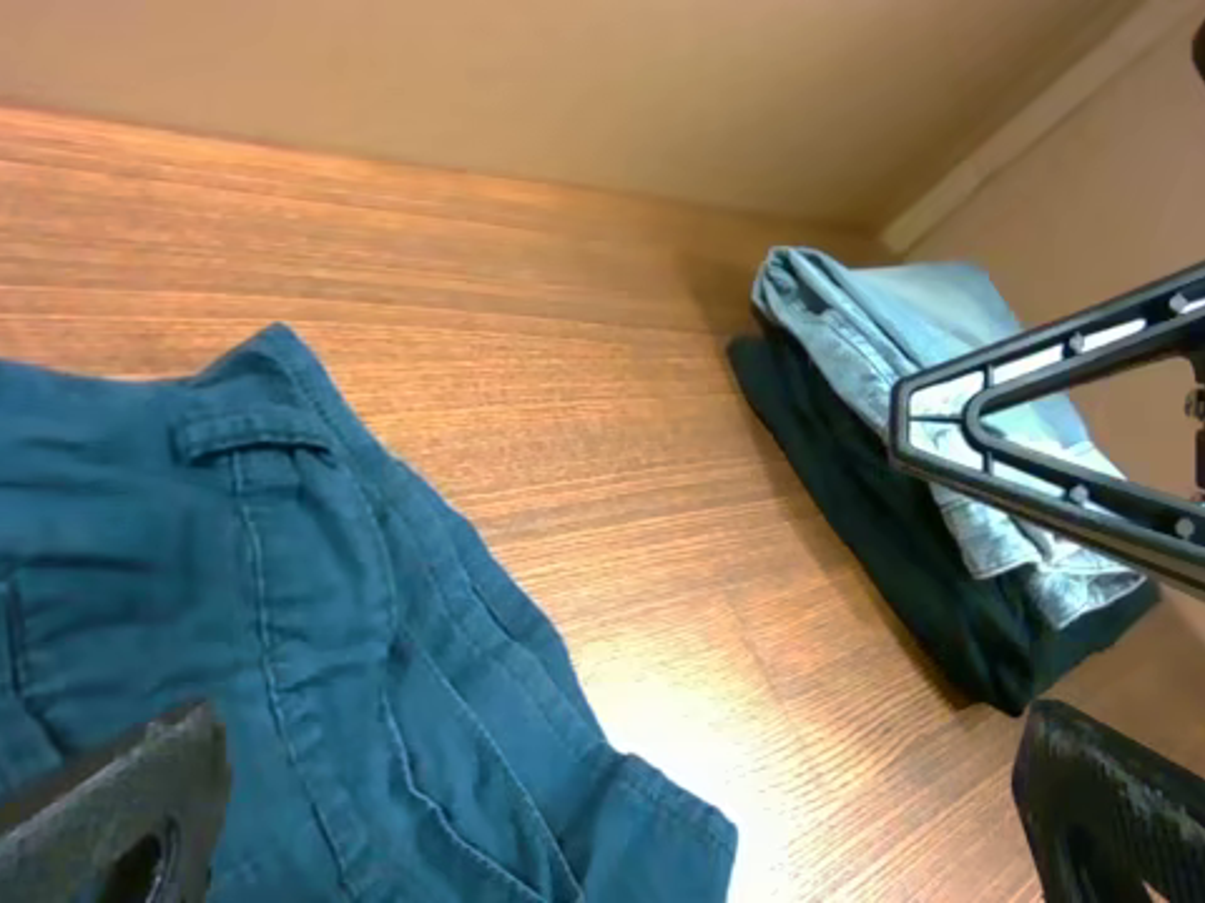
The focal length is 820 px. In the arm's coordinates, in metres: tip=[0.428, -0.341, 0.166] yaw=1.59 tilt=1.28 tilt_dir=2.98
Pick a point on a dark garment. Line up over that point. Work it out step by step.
Dark garment: at (987, 638)
Where the gripper would land: below the picture
Gap right in the picture ~ 0.295 m
Gap up in the picture ~ 0.179 m
Picture right, in the arm's axes = (cos(yaw), sin(yaw)) = (cos(1.59), sin(1.59)) = (-0.019, 1.000)
Picture up, in the arm's axes = (-sin(yaw), cos(yaw)) = (-1.000, -0.019)
Move = gap right * picture right + gap up * picture up = 0.295 * (-0.019, 1.000) + 0.179 * (-1.000, -0.019) = (-0.185, 0.292) m
Goal = tip + move = (0.428, -0.341) + (-0.185, 0.292) = (0.243, -0.049) m
Length of the move = sqrt((-0.185)**2 + 0.292**2) = 0.346 m
Already lined up (within 0.02 m)? 0.346 >= 0.02, so no
